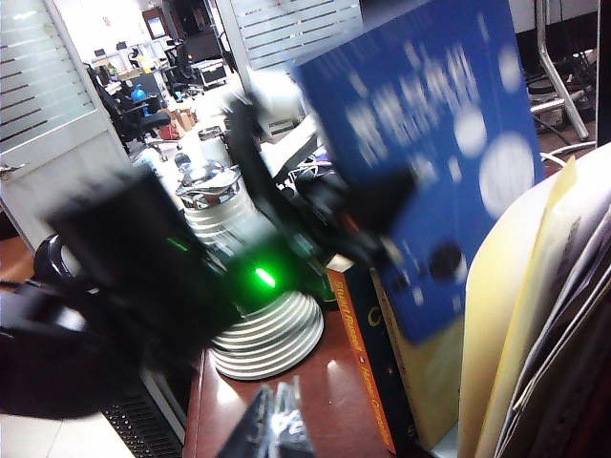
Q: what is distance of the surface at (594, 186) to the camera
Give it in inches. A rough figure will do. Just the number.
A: 6
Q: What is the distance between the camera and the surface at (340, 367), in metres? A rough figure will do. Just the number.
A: 0.54
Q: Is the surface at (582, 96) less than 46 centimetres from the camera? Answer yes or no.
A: no
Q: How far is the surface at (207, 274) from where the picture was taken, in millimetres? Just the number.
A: 281
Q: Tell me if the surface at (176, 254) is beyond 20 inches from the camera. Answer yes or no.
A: no
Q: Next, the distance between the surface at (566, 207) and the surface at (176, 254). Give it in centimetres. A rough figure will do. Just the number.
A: 21
